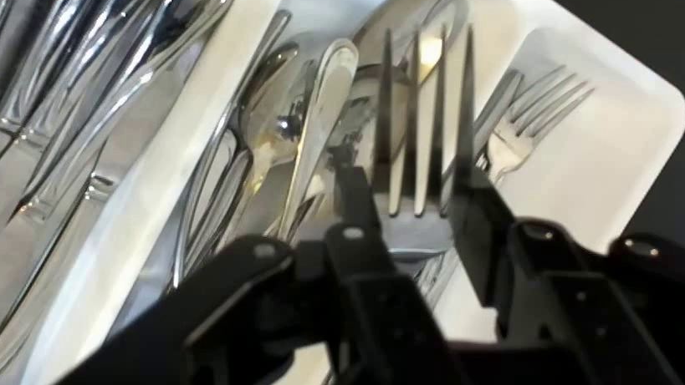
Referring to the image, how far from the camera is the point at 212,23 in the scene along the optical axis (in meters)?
0.234

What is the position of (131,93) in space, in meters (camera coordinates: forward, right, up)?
(0.234, -0.083, 0.039)

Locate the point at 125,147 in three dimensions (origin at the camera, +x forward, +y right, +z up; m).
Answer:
(0.242, -0.088, 0.018)

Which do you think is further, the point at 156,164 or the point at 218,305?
the point at 156,164

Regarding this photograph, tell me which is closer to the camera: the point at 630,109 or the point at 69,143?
the point at 69,143

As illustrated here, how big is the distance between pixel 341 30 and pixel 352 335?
0.186 meters

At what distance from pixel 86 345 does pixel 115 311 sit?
0.018 meters

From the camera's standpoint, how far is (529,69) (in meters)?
0.289

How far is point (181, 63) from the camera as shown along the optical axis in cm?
23.6

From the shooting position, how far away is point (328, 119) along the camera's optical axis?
0.254 metres

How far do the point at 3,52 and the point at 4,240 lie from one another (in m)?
0.073

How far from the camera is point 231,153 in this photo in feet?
0.841

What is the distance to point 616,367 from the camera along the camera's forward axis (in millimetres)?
85

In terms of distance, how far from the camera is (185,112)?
234 millimetres

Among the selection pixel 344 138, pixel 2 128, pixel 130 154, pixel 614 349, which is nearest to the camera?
pixel 614 349

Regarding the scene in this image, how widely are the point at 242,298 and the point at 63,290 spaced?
18.0cm

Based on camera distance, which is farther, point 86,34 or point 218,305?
point 86,34

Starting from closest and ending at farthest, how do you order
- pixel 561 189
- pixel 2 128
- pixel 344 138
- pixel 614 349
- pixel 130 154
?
pixel 614 349 → pixel 2 128 → pixel 130 154 → pixel 344 138 → pixel 561 189

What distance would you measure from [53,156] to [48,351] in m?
0.089

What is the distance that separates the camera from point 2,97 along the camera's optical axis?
217mm

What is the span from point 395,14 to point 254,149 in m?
0.080

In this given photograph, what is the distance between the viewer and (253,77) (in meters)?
0.250

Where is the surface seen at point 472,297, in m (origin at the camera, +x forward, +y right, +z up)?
(0.321, 0.066, -0.053)
